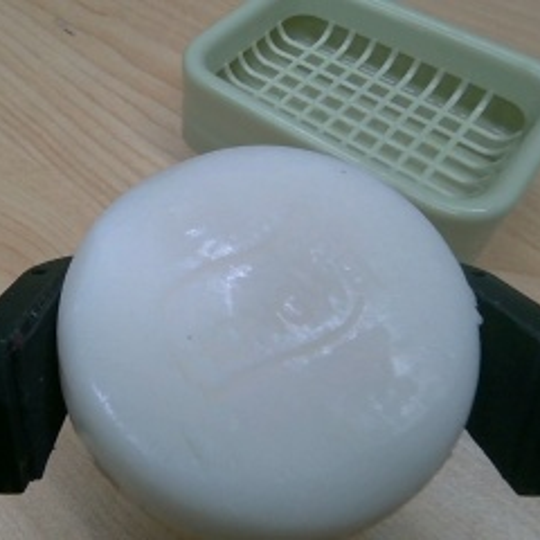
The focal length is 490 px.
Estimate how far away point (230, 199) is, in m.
0.08
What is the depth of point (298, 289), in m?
0.07
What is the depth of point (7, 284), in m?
0.16
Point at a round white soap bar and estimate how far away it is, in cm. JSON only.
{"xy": [268, 320], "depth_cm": 6.8}
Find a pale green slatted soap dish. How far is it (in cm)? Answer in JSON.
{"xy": [349, 79], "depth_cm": 19.4}
